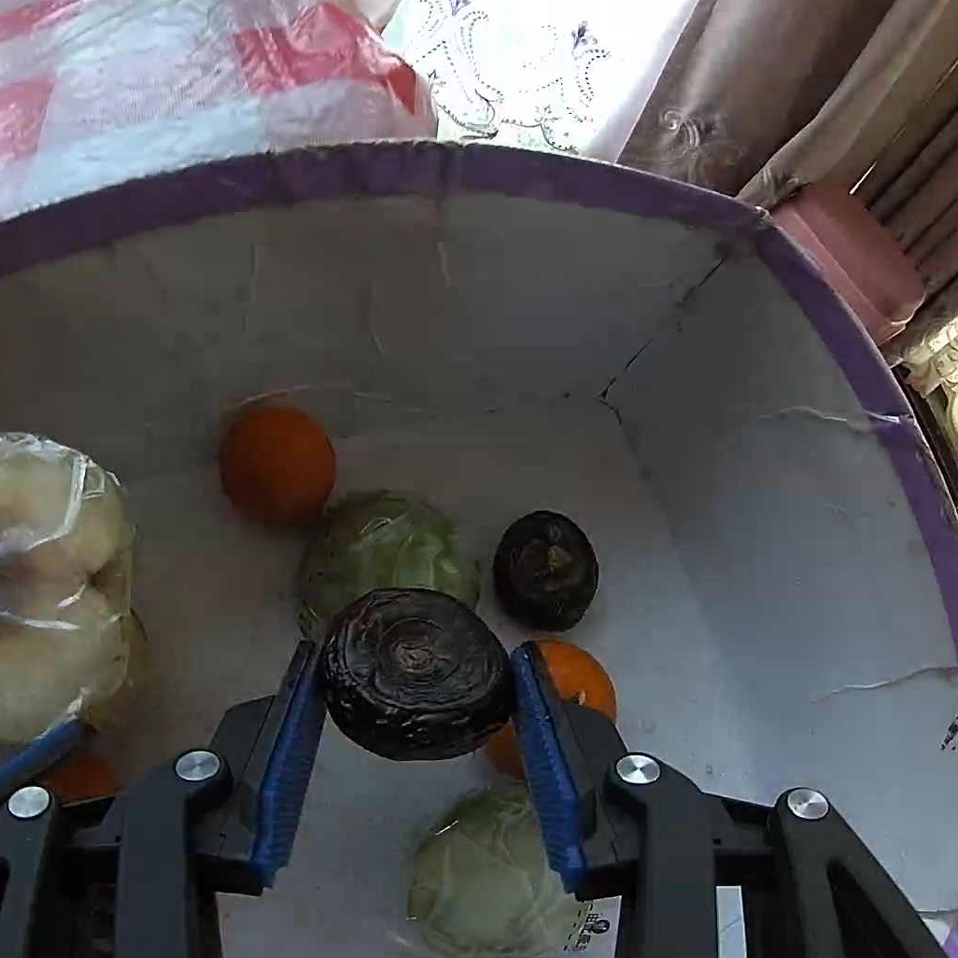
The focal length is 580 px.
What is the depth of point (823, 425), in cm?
14.8
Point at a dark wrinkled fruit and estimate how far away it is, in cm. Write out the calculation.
Position in the image: (415, 674)
Endpoints: (324, 683), (509, 665)
Size in pixels = √((509 - 324)² + (683 - 665)²) = 186 px
Physical size ≈ 3.7 cm
Distance = focal length × physical size / size in pixels = 580 × 3.7 / 186 = 11.5 cm
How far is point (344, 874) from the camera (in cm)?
15.8
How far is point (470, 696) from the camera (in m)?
0.108
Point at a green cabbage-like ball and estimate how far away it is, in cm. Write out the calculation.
Position in the image: (387, 553)
Endpoints: (299, 571), (462, 541)
Size in pixels = √((462 - 299)² + (571 - 541)²) = 166 px
Physical size ≈ 5.2 cm
Distance = focal length × physical size / size in pixels = 580 × 5.2 / 166 = 18.2 cm
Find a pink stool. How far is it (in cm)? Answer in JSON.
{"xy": [853, 245], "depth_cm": 62.8}
